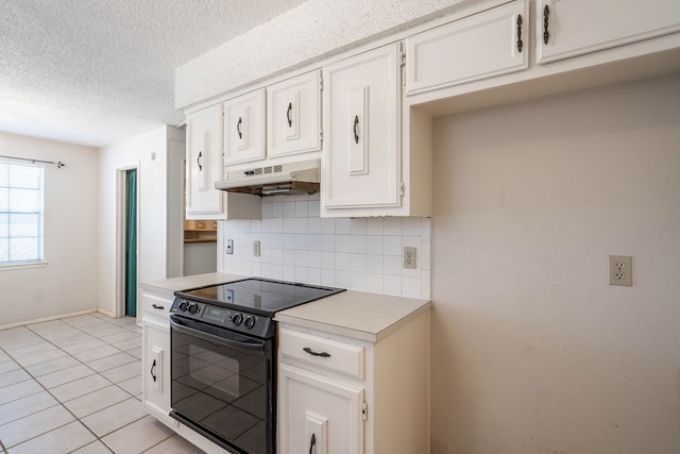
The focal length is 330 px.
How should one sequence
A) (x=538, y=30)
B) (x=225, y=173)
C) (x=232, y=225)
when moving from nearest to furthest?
(x=538, y=30)
(x=225, y=173)
(x=232, y=225)

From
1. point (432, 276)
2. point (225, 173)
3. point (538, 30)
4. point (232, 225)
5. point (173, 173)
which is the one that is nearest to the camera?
point (538, 30)

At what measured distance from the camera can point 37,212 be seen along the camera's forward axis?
4.39m

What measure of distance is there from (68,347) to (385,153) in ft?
13.2

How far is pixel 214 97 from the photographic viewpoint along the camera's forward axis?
2.28 meters

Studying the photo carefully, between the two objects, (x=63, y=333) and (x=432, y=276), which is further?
(x=63, y=333)

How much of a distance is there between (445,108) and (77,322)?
521cm

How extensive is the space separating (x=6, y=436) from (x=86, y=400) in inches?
18.0

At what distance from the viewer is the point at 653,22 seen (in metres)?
1.05

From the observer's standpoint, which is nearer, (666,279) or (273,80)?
(666,279)

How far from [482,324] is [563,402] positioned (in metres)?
0.44

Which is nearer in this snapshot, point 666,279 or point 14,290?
point 666,279

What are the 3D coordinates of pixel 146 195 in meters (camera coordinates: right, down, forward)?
(-2.44, -0.40, 4.14)

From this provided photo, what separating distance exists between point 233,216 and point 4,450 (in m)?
1.88

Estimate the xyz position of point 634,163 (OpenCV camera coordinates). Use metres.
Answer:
(1.20, -0.26, 1.33)

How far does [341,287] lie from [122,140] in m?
4.17

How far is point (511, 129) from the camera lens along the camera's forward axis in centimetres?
159

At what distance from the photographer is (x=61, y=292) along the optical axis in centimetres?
457

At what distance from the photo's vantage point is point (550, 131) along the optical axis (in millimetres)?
1495

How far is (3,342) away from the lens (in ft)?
11.9

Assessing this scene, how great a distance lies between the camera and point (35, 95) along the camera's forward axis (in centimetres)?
295

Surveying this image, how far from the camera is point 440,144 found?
178cm

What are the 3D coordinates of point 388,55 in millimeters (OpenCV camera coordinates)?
(230, -813, 1563)
